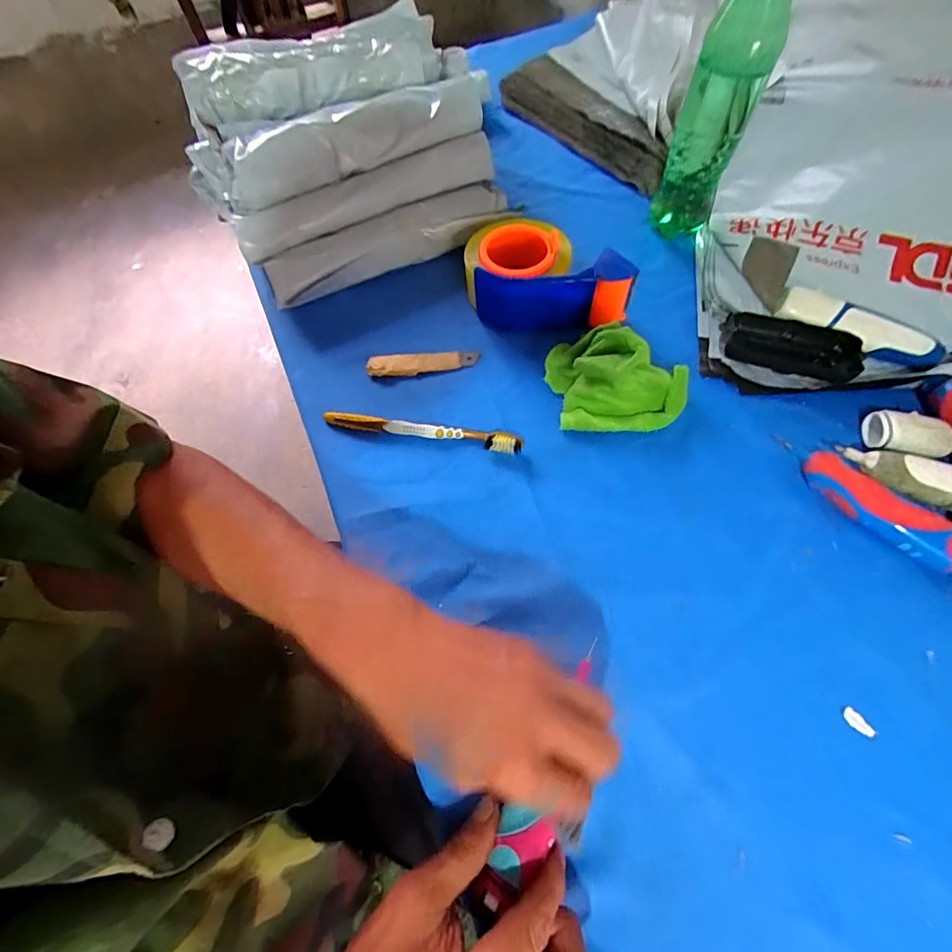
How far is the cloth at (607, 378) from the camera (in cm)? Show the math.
Endpoints: (544, 378), (688, 378)
Real size ≈ 13.0 cm
Size in the image = 688 − 544 = 144 px
Focal length ≈ 440 px
Depth = focal length × real size ÷ size in the image = 440 × 13.0 ÷ 144 = 39.7 cm
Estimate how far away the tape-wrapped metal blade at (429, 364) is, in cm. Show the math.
Endpoints: (365, 367), (476, 362)
Real size ≈ 11.1 cm
Size in the image = √((476 − 365)² + (367 − 362)²) = 111 px
Depth = focal length × real size ÷ size in the image = 440 × 11.1 ÷ 111 = 44.0 cm
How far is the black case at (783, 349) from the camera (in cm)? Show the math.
Endpoints: (720, 335), (863, 366)
Real size ≈ 13.6 cm
Size in the image = √((863 − 720)² + (366 − 335)²) = 146 px
Depth = focal length × real size ÷ size in the image = 440 × 13.6 ÷ 146 = 41.0 cm
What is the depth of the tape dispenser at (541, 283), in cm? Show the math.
Endpoints: (464, 273), (638, 273)
Real size ≈ 17.5 cm
Size in the image = 638 − 464 = 174 px
Depth = focal length × real size ÷ size in the image = 440 × 17.5 ÷ 174 = 44.3 cm
